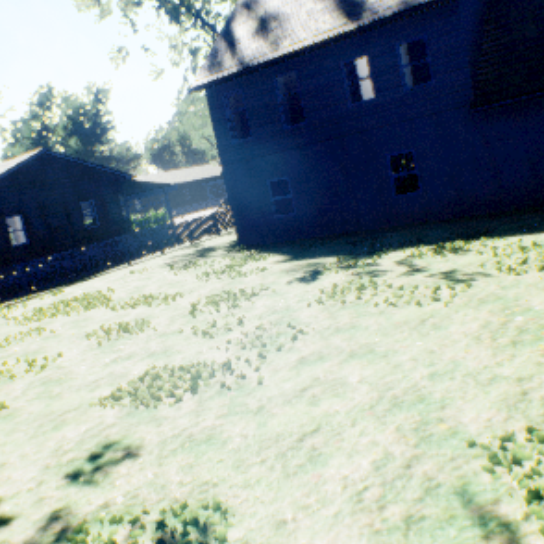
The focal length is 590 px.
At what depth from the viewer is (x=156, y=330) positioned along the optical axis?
41.5 ft

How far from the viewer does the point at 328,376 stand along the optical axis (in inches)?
311

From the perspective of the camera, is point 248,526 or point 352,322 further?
point 352,322

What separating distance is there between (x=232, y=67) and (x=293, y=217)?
6497 mm

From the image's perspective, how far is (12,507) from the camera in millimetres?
5843

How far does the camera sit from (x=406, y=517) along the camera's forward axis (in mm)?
4626

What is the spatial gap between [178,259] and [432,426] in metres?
20.6

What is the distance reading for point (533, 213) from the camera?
1803 centimetres

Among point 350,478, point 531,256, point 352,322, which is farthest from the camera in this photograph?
point 531,256

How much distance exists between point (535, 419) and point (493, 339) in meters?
2.43

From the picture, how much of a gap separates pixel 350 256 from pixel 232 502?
12457 millimetres

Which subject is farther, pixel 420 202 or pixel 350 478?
pixel 420 202

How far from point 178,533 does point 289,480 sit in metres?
1.12

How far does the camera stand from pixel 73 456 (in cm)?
685

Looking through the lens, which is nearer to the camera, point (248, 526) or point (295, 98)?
point (248, 526)

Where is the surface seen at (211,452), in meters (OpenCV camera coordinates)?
(-0.66, 1.92, 6.30)

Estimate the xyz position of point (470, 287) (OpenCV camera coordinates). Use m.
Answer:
(3.50, 0.27, 11.04)

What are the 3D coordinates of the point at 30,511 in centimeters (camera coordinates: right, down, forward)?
(-241, 238, 570)

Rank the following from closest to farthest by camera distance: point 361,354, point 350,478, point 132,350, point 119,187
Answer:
point 350,478 < point 361,354 < point 132,350 < point 119,187

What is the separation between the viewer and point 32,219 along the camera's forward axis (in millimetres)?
30207

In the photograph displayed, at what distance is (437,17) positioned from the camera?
63.4 ft

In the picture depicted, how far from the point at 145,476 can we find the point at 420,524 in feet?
9.31

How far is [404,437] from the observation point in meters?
5.82
